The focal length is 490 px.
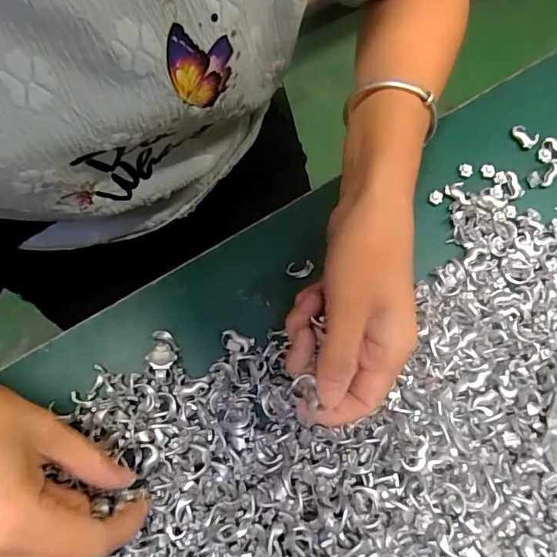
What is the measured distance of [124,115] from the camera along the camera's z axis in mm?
242

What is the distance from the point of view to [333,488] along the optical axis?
0.872ft

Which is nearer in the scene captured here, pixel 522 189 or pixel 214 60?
pixel 214 60

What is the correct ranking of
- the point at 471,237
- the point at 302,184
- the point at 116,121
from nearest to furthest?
the point at 116,121
the point at 471,237
the point at 302,184

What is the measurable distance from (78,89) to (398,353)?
19.4 cm

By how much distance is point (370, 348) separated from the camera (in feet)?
0.785

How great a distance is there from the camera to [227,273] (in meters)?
0.323

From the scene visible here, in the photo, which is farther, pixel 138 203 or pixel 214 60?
pixel 138 203

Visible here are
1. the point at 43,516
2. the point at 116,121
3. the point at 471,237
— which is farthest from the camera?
the point at 471,237

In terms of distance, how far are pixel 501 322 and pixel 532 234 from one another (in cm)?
7.4

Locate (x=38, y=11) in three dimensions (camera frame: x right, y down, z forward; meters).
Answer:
(-0.095, -0.106, 0.196)

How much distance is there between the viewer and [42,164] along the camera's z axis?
24.3cm

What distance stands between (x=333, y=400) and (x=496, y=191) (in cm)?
20.8

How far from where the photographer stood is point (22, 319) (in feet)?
3.369

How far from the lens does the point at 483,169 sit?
349 mm

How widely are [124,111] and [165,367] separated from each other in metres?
0.149

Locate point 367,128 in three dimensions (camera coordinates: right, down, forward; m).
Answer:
(0.052, -0.086, 0.277)

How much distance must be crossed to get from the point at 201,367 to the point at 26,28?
0.652 ft

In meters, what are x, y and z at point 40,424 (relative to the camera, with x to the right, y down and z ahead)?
(-0.106, 0.065, 0.223)

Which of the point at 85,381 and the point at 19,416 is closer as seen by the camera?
the point at 19,416

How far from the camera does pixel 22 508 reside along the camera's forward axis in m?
0.195

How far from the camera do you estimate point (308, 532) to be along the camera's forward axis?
10.12 inches

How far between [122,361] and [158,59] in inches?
7.00
